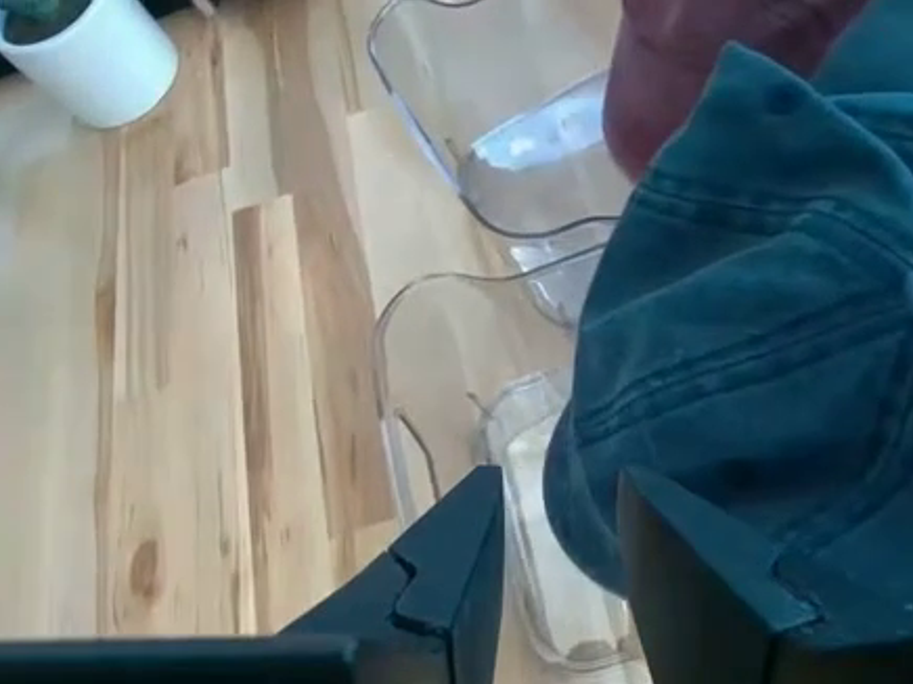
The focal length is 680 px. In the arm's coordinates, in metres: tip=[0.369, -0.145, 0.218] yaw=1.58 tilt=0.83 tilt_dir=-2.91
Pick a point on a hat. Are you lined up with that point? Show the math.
Hat: at (867, 360)
Where the gripper would land, going straight down: (648, 623)
Gap right in the image ≈ 0.065 m
Gap up in the image ≈ 0.043 m
Image right, in the arm's axes = (cos(yaw), sin(yaw)) = (cos(1.58), sin(1.58)) = (-0.009, 1.000)
Image up, in the arm's axes = (-sin(yaw), cos(yaw)) = (-1.000, -0.009)
Move = gap right × image right + gap up × image up = 0.065 × (-0.009, 1.000) + 0.043 × (-1.000, -0.009) = (-0.044, 0.065) m
Goal = tip + move = (0.369, -0.145) + (-0.044, 0.065) = (0.325, -0.080) m
Distance to move = √((-0.044)² + 0.065²) = 0.078 m
Lined up (within 0.02 m)? 0.078 ≥ 0.02, so no
